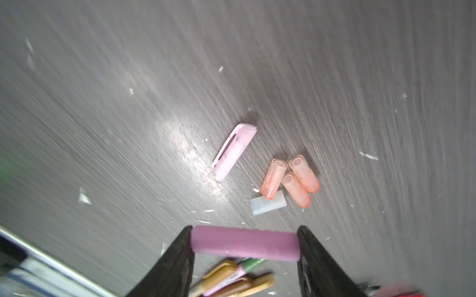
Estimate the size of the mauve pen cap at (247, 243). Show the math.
True size: about 5.5 cm
Endpoints: (190, 239), (299, 247)
Size in the image = sqrt((299 - 190)^2 + (247 - 239)^2) = 109 px
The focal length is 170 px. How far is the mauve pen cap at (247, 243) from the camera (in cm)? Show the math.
Depth = focal length * true size / size in the image = 170 * 5.5 / 109 = 8.6 cm
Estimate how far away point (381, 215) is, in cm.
20.1
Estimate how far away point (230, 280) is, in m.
0.222
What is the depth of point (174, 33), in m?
0.119
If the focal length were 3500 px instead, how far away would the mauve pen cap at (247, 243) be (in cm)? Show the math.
Depth = focal length * true size / size in the image = 3500 * 5.5 / 109 = 176.6 cm
